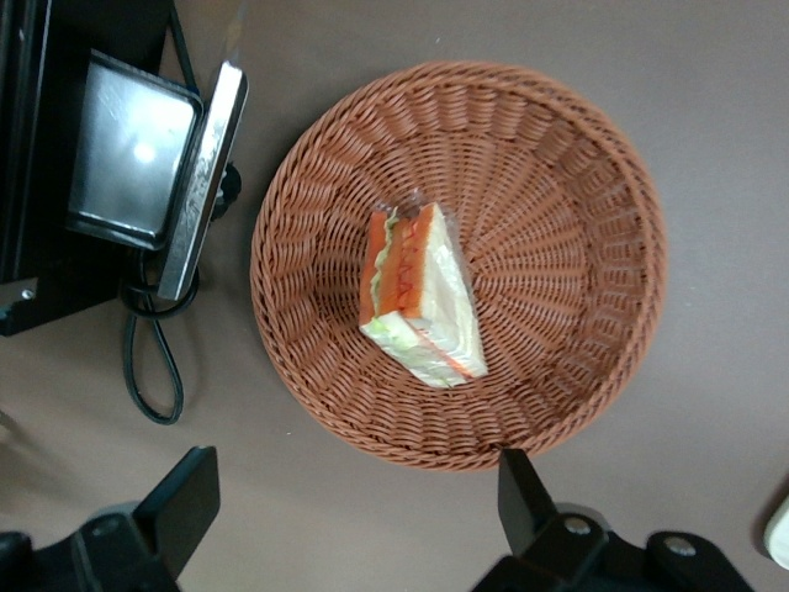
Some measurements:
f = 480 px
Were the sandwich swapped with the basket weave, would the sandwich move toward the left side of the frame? No
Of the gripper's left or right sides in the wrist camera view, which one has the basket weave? Right
